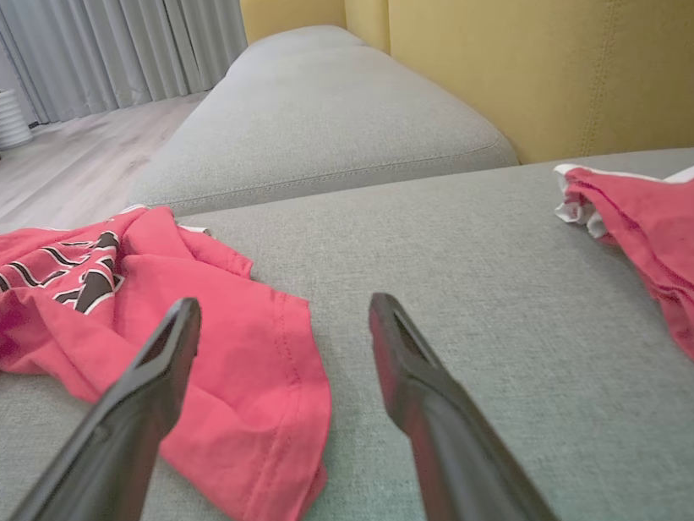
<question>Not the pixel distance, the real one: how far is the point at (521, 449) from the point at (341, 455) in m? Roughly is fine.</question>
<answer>approx 0.07 m</answer>
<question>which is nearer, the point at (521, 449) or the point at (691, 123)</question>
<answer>I'd say the point at (521, 449).</answer>
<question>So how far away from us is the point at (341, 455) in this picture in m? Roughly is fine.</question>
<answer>0.16 m, roughly.</answer>
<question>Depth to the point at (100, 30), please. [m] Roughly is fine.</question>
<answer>Around 3.04 m.</answer>
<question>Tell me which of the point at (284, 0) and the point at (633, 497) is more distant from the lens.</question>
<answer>It's the point at (284, 0).</answer>
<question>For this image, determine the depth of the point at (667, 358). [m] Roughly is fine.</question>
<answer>Roughly 0.19 m from the viewpoint.</answer>
